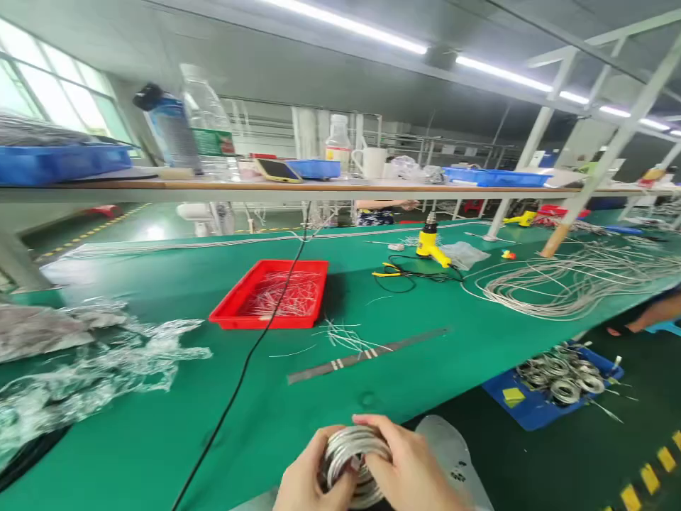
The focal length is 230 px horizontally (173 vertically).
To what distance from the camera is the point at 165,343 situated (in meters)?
0.571

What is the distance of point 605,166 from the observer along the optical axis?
0.762m

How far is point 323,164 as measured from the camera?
22.23 inches

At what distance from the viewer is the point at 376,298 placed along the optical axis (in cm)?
73.8

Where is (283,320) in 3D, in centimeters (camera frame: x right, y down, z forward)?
(-14.2, 21.8, 61.3)

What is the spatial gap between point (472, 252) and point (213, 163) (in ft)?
3.684

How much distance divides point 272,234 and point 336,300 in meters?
0.851

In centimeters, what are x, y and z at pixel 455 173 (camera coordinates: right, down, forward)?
(42.9, -40.6, 79.5)

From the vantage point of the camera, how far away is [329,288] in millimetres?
825

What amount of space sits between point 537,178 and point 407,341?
34.86 inches

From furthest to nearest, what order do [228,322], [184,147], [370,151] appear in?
[370,151] → [228,322] → [184,147]

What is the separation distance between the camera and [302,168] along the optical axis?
597 millimetres

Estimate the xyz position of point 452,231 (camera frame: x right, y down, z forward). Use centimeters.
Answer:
(76.0, -21.6, 145.7)

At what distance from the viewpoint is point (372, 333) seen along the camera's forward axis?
58.6cm

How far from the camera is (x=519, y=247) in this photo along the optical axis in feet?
3.992

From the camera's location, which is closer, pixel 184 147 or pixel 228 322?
pixel 184 147

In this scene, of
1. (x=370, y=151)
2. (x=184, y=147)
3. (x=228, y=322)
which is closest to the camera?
(x=184, y=147)

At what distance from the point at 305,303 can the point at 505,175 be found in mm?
880

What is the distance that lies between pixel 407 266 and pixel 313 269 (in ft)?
1.298

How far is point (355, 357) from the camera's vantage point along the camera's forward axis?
0.520 metres

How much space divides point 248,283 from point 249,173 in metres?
0.442
